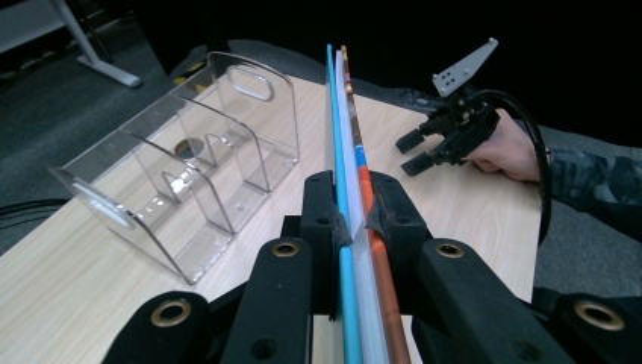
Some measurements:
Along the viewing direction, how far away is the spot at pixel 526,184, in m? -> About 0.472 meters
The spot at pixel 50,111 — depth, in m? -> About 1.662 meters
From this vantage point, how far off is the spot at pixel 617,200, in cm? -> About 41.4 centimeters
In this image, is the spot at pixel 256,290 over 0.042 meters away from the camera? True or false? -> True
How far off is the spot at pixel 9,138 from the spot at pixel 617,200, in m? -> About 2.165 meters
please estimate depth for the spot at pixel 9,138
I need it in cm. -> About 153.3 centimeters
